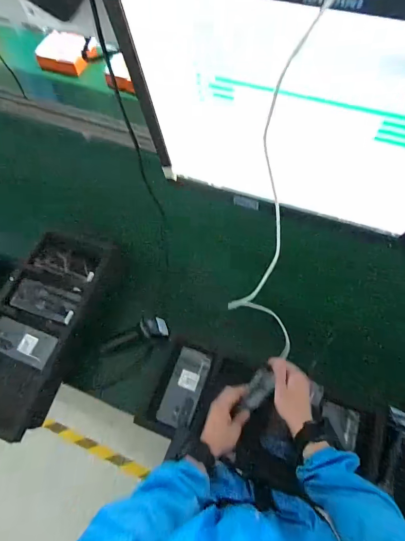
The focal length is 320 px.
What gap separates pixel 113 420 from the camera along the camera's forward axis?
1545mm

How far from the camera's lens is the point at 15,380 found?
694 mm

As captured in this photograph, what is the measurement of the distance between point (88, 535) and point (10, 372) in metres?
0.41

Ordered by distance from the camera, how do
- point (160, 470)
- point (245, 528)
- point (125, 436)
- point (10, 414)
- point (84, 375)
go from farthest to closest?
point (125, 436)
point (84, 375)
point (10, 414)
point (160, 470)
point (245, 528)

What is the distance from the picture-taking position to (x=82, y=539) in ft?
1.31

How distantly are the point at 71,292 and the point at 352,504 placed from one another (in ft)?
2.30

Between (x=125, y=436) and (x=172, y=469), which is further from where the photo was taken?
(x=125, y=436)

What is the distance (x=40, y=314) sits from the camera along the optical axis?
2.615ft

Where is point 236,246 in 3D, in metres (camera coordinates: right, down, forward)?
(0.081, -0.057, 0.761)

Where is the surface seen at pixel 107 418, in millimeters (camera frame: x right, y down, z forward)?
(-454, 708, 1532)

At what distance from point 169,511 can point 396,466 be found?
48.4 centimetres

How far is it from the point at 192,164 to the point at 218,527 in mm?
503

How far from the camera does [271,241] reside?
2.317 ft

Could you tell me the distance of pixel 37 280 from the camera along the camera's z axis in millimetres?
810

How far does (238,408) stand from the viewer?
628mm

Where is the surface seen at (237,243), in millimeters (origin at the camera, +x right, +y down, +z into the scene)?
(84, -64, 758)

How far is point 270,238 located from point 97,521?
0.57 m

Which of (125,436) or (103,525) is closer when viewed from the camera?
(103,525)

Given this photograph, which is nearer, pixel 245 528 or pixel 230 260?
pixel 245 528

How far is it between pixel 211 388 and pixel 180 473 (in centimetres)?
24.1

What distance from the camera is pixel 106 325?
2.622 ft

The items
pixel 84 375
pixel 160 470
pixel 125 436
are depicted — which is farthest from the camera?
pixel 125 436

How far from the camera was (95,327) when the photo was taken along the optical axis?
79.3 centimetres
